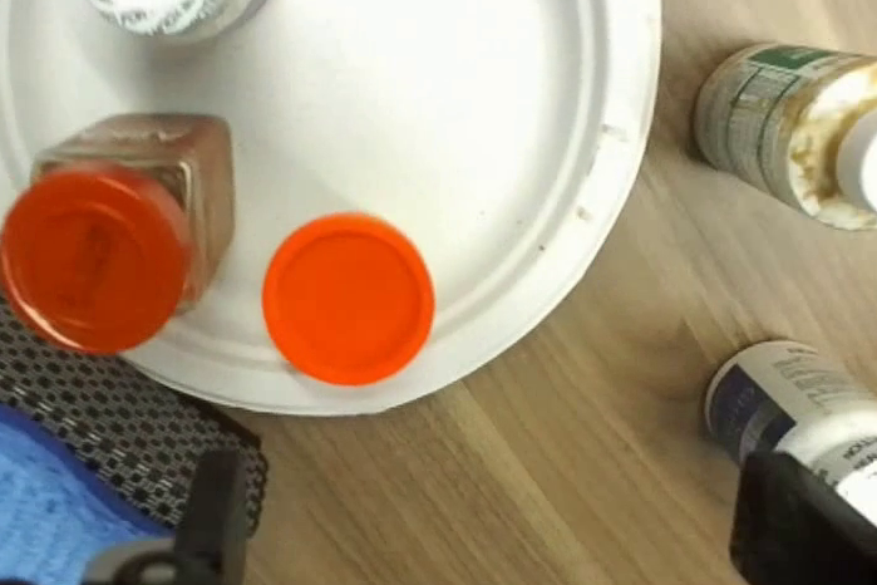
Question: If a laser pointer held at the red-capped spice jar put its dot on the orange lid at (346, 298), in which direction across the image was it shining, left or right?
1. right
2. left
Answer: 1. right

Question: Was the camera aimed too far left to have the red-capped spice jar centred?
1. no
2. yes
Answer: 1. no

